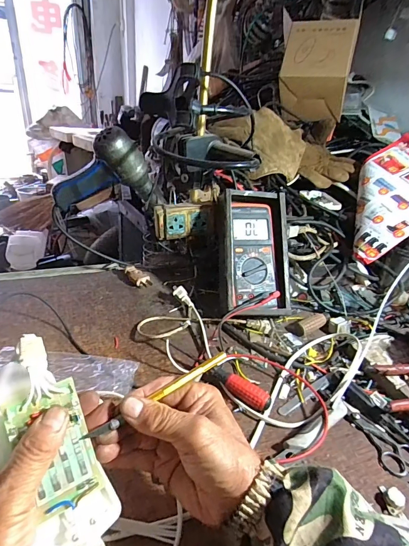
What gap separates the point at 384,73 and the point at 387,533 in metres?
1.26

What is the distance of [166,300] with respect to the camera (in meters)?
0.61

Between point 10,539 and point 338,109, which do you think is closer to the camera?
point 10,539

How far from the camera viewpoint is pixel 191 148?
590 mm

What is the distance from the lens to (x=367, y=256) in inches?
25.34

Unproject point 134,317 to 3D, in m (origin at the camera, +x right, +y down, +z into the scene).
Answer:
(-0.110, 0.069, 0.563)

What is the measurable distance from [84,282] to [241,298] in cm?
28.2

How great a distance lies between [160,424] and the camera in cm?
27.1

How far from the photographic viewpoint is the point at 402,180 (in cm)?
73.6

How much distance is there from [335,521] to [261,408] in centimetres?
18.1

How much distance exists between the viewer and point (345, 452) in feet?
1.33

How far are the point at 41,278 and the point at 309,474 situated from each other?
532 millimetres

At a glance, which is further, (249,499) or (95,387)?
(95,387)

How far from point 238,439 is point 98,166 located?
455 millimetres

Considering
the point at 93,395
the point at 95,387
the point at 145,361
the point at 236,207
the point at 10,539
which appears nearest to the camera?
the point at 10,539

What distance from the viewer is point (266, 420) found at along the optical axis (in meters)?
0.42

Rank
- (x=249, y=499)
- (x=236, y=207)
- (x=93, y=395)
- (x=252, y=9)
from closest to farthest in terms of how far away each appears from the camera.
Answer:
(x=249, y=499) → (x=93, y=395) → (x=236, y=207) → (x=252, y=9)

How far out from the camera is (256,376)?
486 mm

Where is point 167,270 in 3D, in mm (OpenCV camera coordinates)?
(-70, -4, 686)

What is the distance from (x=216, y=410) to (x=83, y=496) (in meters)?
0.12

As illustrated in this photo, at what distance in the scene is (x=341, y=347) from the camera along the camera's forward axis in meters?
0.55

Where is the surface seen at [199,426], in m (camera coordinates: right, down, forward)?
(-0.004, 0.115, 0.269)

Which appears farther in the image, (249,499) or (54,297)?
(54,297)
